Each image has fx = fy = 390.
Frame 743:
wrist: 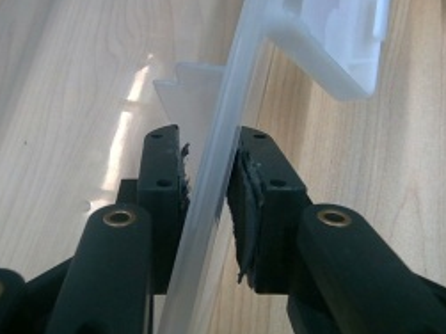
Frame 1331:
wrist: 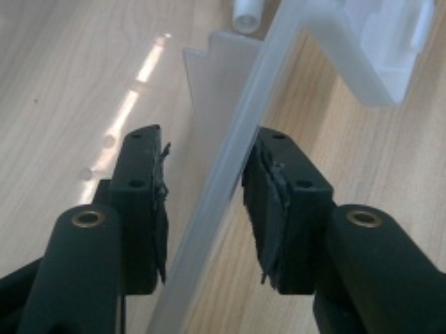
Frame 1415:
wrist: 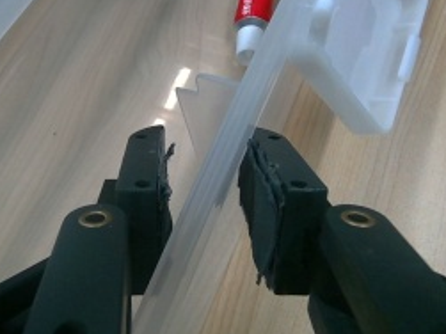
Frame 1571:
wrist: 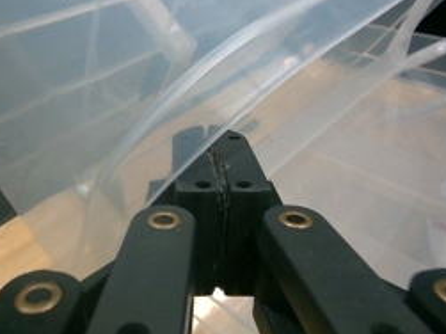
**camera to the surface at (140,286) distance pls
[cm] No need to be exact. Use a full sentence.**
From the look of it, the surface at (140,286) is 6 centimeters from the camera.

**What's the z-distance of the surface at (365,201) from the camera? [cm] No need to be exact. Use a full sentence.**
The camera's distance to the surface at (365,201) comes out to 41 centimeters.

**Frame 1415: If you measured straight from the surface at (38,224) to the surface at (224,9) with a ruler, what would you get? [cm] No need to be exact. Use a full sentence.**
The real-world distance between the surface at (38,224) and the surface at (224,9) is approximately 16 centimeters.

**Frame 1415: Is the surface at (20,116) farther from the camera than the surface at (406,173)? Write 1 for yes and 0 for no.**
1

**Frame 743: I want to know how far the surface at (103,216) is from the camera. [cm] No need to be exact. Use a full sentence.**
From the look of it, the surface at (103,216) is 7 centimeters from the camera.

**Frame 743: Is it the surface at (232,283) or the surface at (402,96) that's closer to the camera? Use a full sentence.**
Of the surface at (232,283) and the surface at (402,96), the lower depth value goes to the surface at (232,283).

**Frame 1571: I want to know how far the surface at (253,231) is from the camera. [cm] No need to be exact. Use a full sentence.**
The camera is separated from the surface at (253,231) by 9 centimeters.

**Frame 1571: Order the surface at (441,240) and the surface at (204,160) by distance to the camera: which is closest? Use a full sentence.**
Of the surface at (441,240) and the surface at (204,160), the lower depth value goes to the surface at (204,160).

